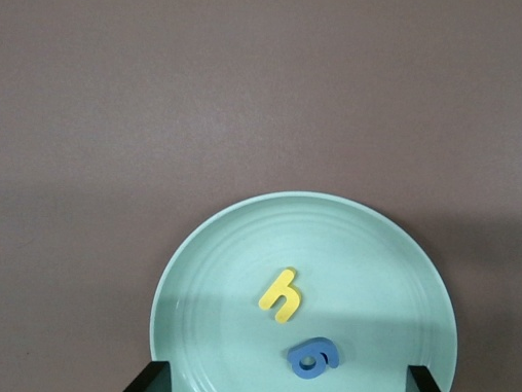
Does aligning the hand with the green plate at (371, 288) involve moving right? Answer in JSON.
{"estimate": true}
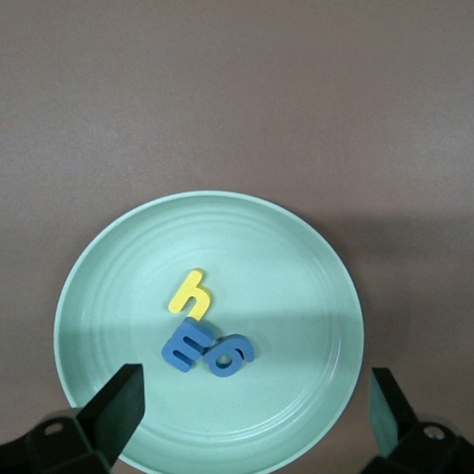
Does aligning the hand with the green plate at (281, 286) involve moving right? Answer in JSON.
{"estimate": true}
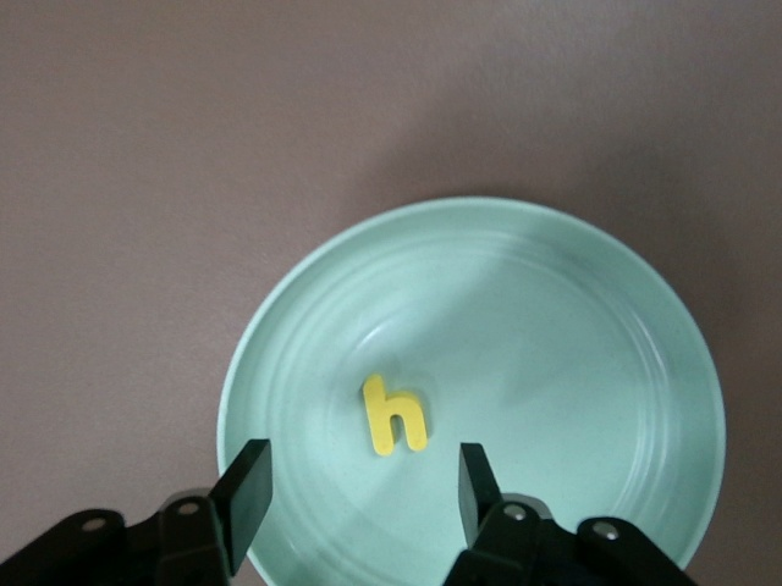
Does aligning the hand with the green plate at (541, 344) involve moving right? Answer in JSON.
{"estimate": true}
